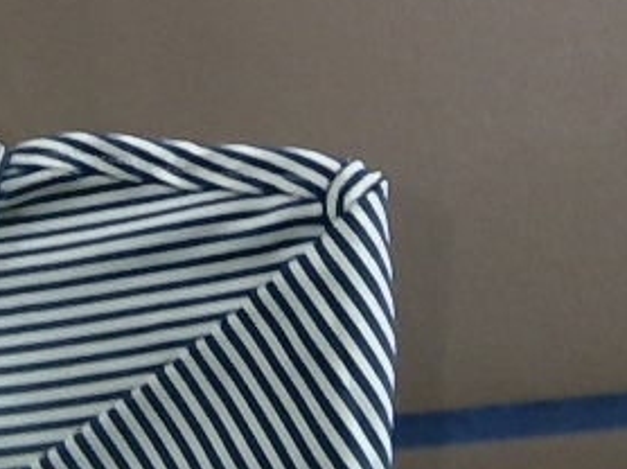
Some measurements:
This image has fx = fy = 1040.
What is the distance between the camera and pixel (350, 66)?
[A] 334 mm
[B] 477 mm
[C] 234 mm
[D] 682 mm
[A]
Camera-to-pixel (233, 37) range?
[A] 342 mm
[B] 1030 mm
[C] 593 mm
[A]
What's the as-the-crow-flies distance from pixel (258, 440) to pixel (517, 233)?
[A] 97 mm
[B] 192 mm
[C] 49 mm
[A]
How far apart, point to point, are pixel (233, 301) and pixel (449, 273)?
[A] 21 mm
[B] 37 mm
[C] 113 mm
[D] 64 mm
[D]
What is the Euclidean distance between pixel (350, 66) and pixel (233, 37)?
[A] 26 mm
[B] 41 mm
[B]
